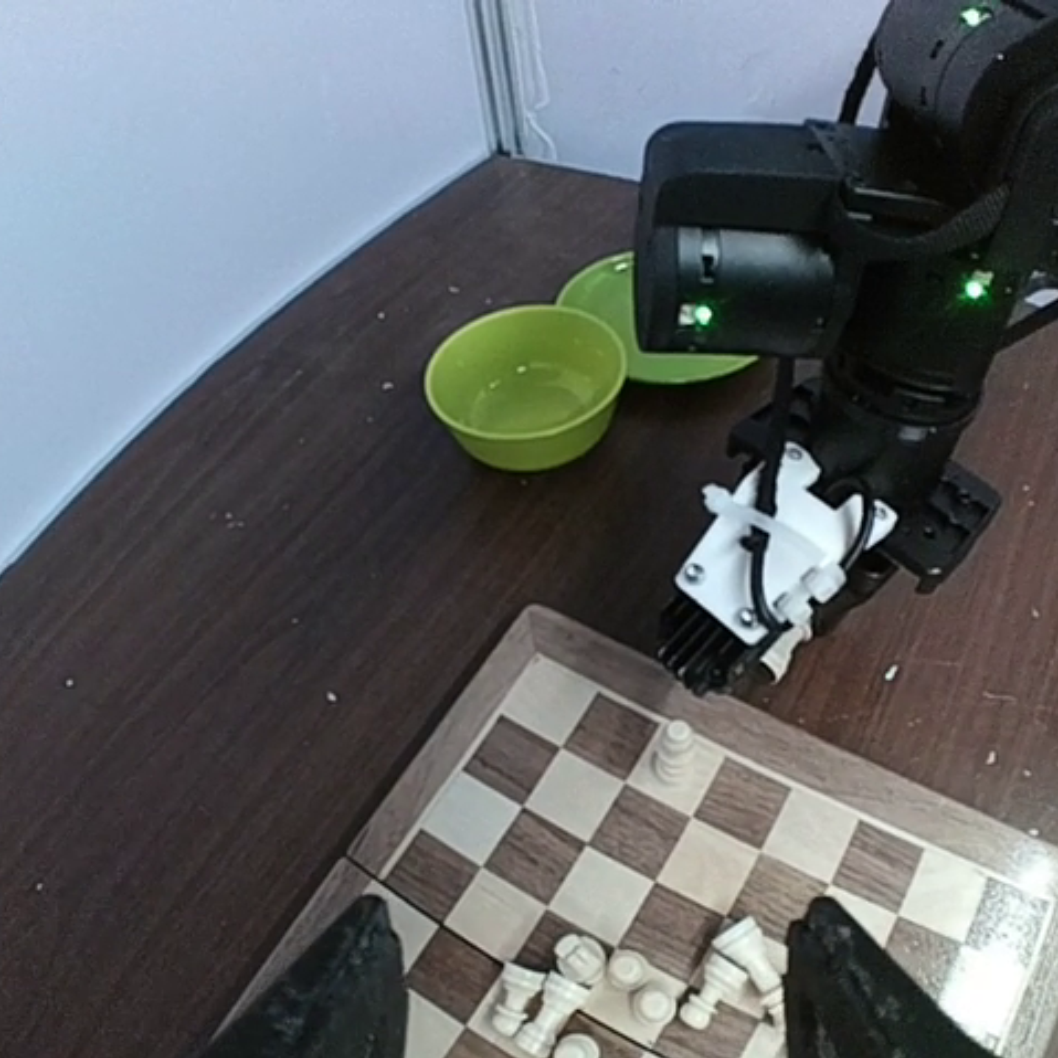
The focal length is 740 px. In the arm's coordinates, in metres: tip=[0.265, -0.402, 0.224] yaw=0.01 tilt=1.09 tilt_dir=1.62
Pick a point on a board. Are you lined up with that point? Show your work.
Board: pixel (531, 829)
Spot straight below the gripper: (631, 1005)
Offset right in the picture: about -0.039 m
Offset up in the picture: about 0.071 m
Picture right, in the arm's axes = (cos(yaw), sin(yaw)) = (cos(0.01), sin(0.01)) = (1.000, 0.010)
Picture up, in the arm's axes = (-sin(yaw), cos(yaw)) = (-0.010, 1.000)
Move = offset right * picture right + offset up * picture up = -0.039 * (1.000, 0.010) + 0.071 * (-0.010, 1.000) = (-0.040, 0.071) m
Goal = tip + move = (0.265, -0.402) + (-0.040, 0.071) = (0.225, -0.331) m
Distance to move = sqrt((-0.040)^2 + 0.071^2) = 0.081 m
Lined up (within 0.02 m)? 0.081 >= 0.02, so no
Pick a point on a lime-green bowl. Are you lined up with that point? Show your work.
Lime-green bowl: pixel (526, 381)
Spot straight below the gripper: (631, 1005)
Offset right in the picture: about -0.057 m
Offset up in the picture: about 0.341 m
Picture right, in the arm's axes = (cos(yaw), sin(yaw)) = (cos(0.01), sin(0.01)) = (1.000, 0.010)
Picture up, in the arm's axes = (-sin(yaw), cos(yaw)) = (-0.010, 1.000)
Move = offset right * picture right + offset up * picture up = -0.057 * (1.000, 0.010) + 0.341 * (-0.010, 1.000) = (-0.060, 0.340) m
Goal = tip + move = (0.265, -0.402) + (-0.060, 0.340) = (0.205, -0.062) m
Distance to move = sqrt((-0.060)^2 + 0.340^2) = 0.345 m
Lined up (within 0.02 m)? 0.345 >= 0.02, so no
